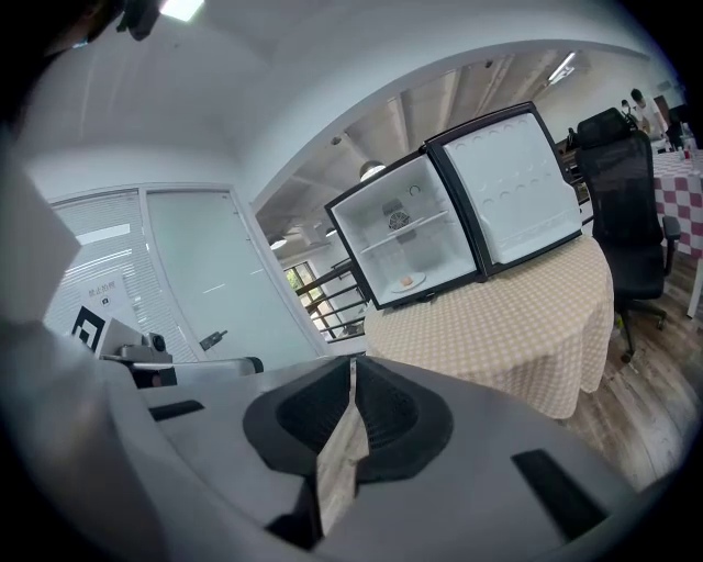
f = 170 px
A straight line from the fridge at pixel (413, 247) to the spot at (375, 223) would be 8.5 in long.
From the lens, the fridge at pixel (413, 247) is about 29.3 in away.
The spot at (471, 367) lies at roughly 10.3 in from the camera.
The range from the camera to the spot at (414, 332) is 18.7 in.
